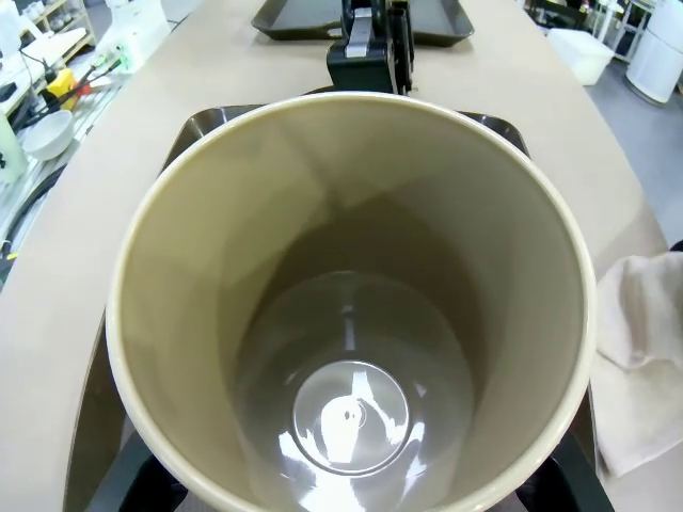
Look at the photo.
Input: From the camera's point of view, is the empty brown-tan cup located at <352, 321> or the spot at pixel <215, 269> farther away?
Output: the empty brown-tan cup located at <352, 321>
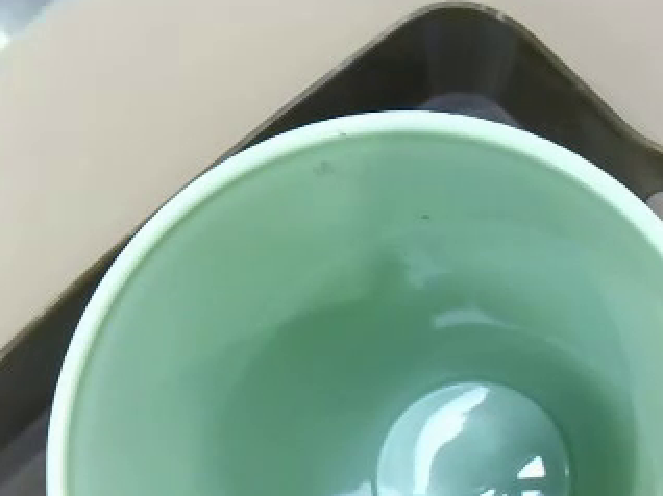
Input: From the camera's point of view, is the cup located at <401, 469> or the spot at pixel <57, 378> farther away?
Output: the spot at pixel <57, 378>
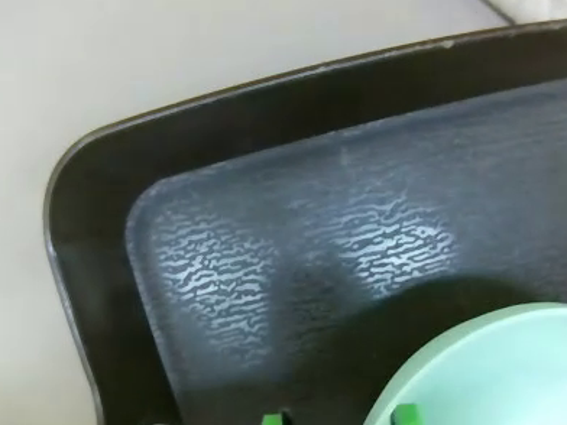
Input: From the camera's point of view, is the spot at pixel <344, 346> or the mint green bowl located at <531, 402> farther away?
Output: the spot at pixel <344, 346>
